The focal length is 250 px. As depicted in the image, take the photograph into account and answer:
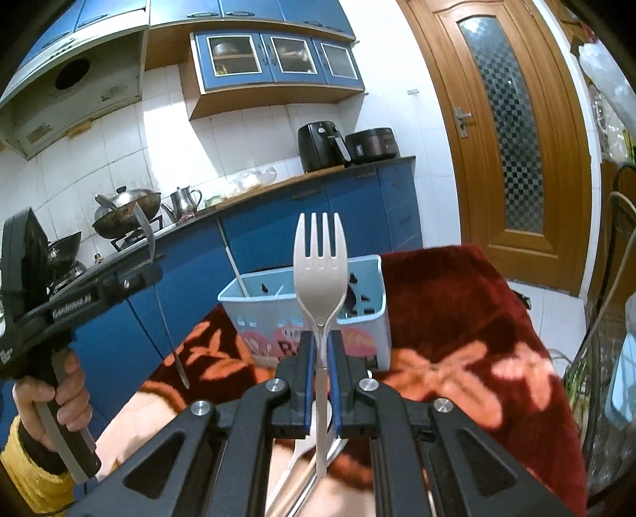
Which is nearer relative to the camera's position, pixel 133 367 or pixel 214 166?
pixel 133 367

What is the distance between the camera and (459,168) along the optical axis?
3.718 ft

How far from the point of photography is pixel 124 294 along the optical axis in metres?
0.149

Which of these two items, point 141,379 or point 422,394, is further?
point 141,379

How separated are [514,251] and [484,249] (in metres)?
0.203

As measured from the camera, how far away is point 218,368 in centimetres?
31.5

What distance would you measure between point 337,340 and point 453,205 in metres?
1.508

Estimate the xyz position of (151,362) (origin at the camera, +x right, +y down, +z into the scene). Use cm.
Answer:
(-56.0, 28.8, 63.7)

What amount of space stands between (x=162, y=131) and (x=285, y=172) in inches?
30.41

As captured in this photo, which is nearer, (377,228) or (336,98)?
(377,228)

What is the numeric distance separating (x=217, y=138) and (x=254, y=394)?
54.11 inches

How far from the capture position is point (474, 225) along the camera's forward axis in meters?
1.229

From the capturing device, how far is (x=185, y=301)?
699 mm

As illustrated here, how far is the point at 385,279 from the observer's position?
16.89 inches

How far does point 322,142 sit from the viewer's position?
3.718 feet

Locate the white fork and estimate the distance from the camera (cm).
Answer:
(320, 278), 12.3 cm

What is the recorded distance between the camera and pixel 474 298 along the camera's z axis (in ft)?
0.969

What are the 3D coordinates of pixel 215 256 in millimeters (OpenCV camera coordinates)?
(-336, -63, 740)
